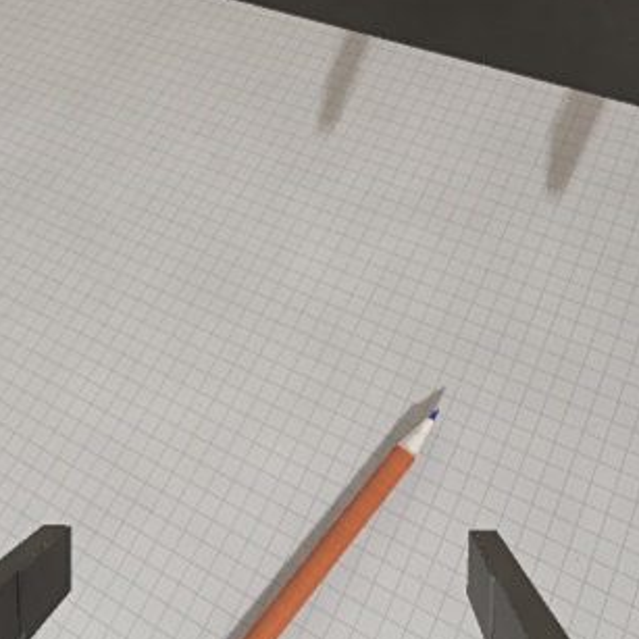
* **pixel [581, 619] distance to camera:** 213 millimeters
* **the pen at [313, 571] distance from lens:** 228 millimeters
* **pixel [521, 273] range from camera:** 264 millimeters
